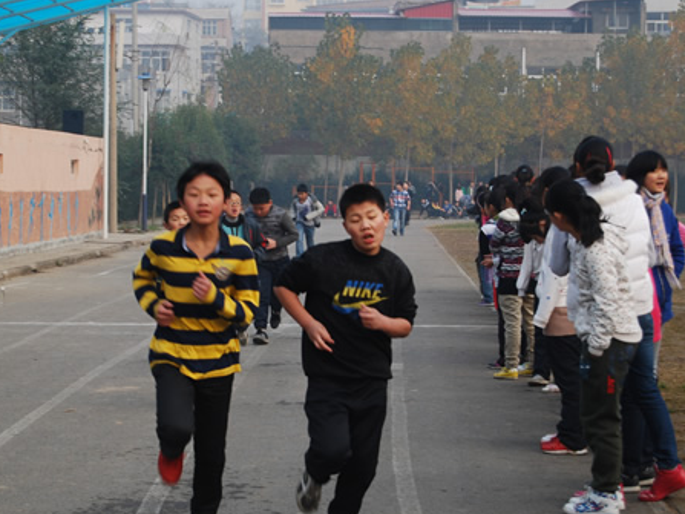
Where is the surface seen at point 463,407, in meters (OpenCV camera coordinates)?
(0.97, 1.21, 10.67)

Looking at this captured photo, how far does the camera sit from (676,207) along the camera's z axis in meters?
75.3

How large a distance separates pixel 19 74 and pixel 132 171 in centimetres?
652

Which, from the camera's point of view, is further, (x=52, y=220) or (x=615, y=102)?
(x=615, y=102)

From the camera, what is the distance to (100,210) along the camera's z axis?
140 feet

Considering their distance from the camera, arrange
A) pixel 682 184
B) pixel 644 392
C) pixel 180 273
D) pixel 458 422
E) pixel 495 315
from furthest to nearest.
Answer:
pixel 682 184
pixel 495 315
pixel 458 422
pixel 644 392
pixel 180 273

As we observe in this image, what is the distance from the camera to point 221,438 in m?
6.12

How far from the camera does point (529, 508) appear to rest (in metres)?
7.22

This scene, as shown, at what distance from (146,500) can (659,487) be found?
2844mm

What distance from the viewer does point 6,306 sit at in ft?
62.7

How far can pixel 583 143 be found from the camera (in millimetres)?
7495

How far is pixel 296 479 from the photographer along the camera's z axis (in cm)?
778

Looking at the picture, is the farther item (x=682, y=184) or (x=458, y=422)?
(x=682, y=184)

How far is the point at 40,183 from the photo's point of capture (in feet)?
113

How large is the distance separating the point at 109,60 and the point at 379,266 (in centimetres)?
3650

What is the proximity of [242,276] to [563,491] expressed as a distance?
2673 millimetres

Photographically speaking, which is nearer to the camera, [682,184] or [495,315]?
[495,315]

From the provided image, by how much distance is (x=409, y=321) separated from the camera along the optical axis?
608cm

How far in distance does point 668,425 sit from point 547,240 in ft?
4.03

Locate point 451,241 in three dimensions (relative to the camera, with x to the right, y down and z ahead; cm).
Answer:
(351, -49, 4290)

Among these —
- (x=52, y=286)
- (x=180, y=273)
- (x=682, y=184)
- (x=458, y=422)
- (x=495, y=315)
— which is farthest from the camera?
(x=682, y=184)

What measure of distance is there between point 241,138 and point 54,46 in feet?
84.5

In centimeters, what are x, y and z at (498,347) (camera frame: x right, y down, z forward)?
(166, 96, 1412)
